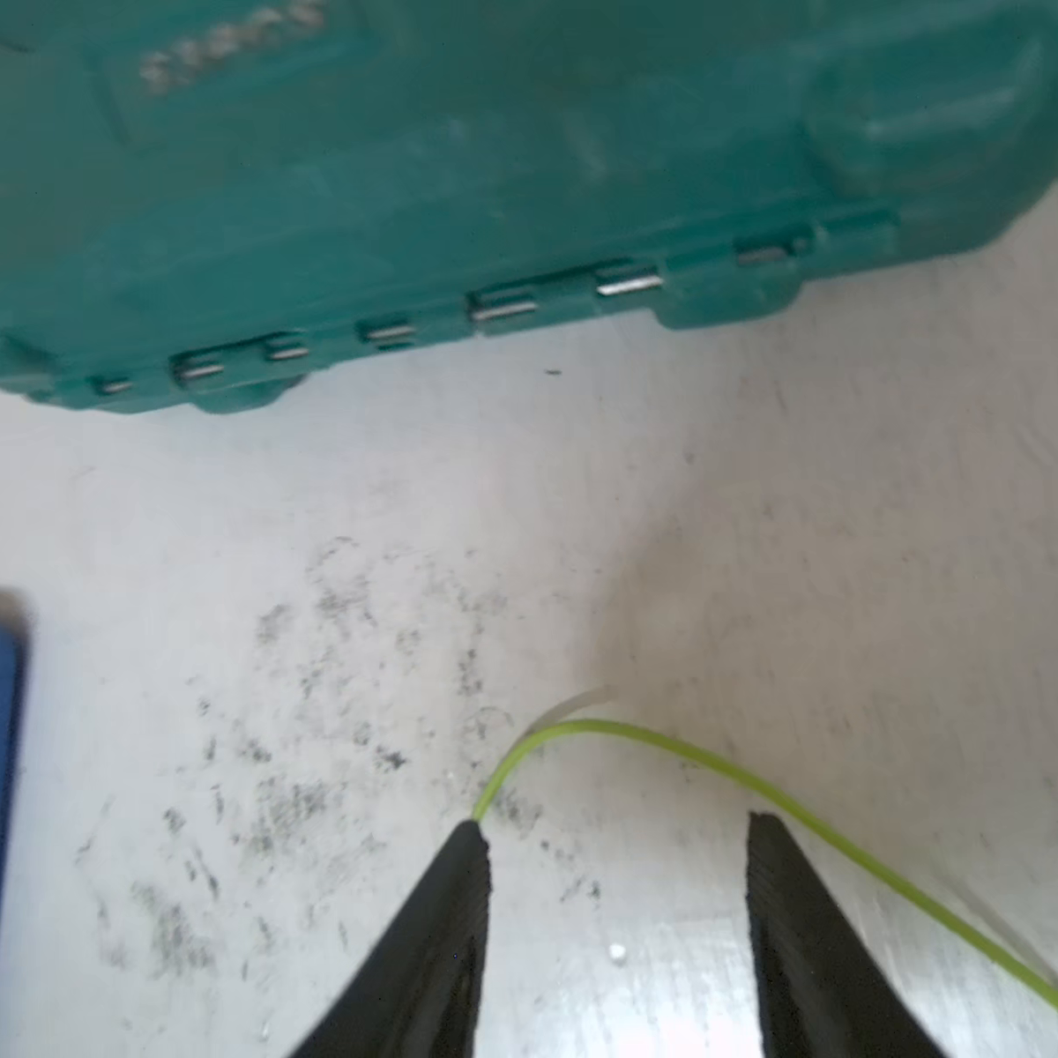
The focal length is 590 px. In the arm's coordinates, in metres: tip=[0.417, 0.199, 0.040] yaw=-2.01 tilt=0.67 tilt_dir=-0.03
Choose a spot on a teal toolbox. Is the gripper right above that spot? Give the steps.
Teal toolbox: at (182, 200)
Spot straight below the gripper: (652, 799)
Gap right in the picture: about -0.073 m
Gap up in the picture: about 0.104 m
Picture right, in the arm's axes = (cos(yaw), sin(yaw)) = (cos(-2.01), sin(-2.01)) = (-0.425, -0.905)
Picture up, in the arm's axes = (-sin(yaw), cos(yaw)) = (0.905, -0.425)
Move = gap right * picture right + gap up * picture up = -0.073 * (-0.425, -0.905) + 0.104 * (0.905, -0.425) = (0.125, 0.022) m
New position = tip + move = (0.417, 0.199) + (0.125, 0.022) = (0.542, 0.221) m
Distance to move = sqrt(0.125^2 + 0.022^2) = 0.127 m
Lined up (within 0.02 m)? 0.127 >= 0.02, so no
